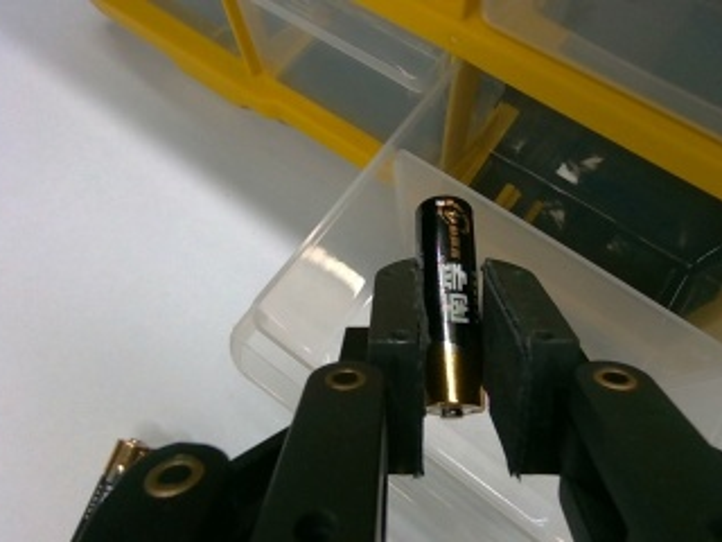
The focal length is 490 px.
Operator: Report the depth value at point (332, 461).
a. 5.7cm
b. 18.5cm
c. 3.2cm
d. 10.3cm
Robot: a. 5.7cm
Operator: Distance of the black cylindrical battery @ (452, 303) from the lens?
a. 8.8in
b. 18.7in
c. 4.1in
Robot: c. 4.1in
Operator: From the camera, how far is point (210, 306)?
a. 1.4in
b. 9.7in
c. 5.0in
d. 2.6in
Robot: b. 9.7in
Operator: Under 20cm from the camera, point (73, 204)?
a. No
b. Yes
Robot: a. No
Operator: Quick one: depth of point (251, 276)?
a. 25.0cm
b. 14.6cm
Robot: a. 25.0cm
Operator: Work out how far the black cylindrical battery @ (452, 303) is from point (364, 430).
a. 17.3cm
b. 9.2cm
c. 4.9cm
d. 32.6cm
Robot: c. 4.9cm
